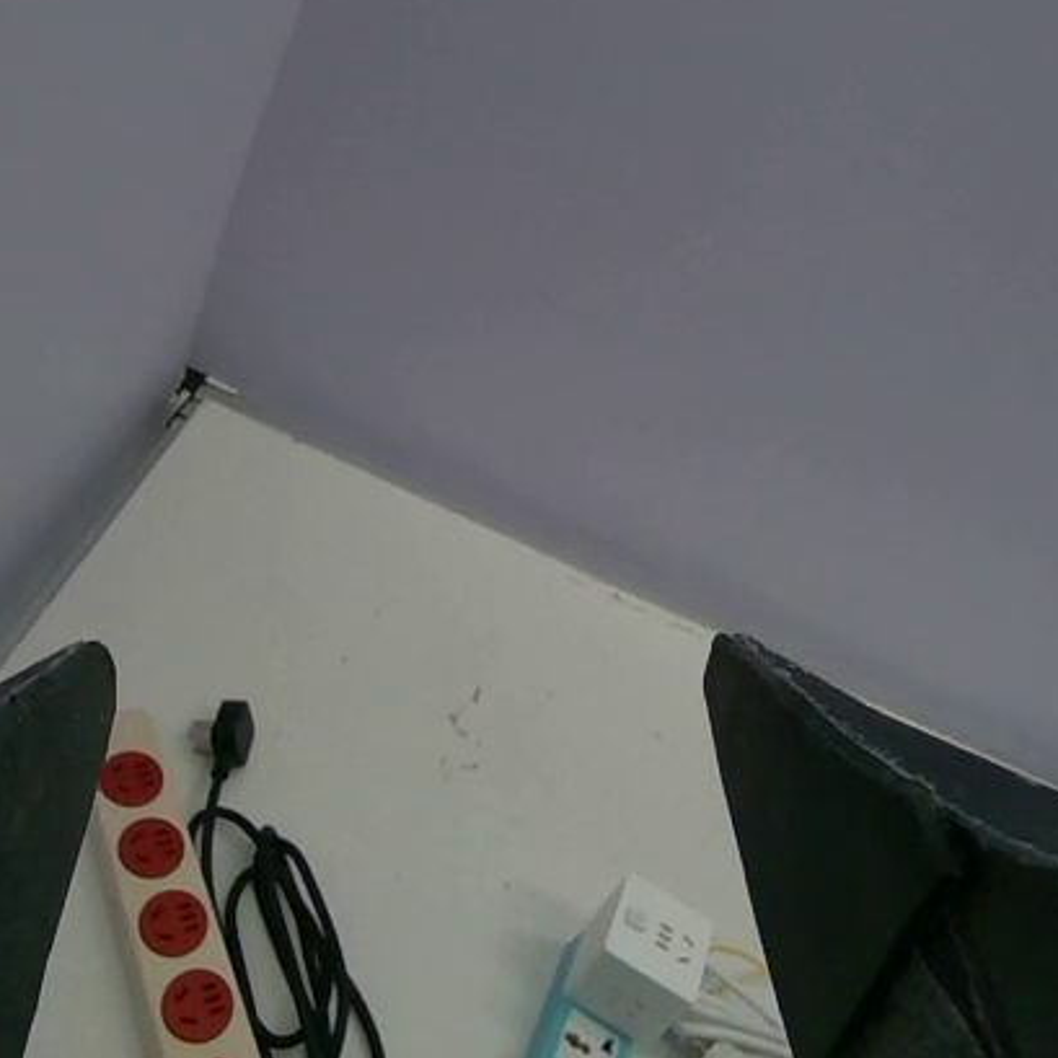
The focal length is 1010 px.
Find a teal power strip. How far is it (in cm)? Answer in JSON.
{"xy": [575, 1054], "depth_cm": 57.0}
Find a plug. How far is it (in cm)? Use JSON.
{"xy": [226, 738], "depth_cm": 63.2}
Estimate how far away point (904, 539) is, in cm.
91.9
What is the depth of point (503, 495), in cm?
97.1
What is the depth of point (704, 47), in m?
0.719
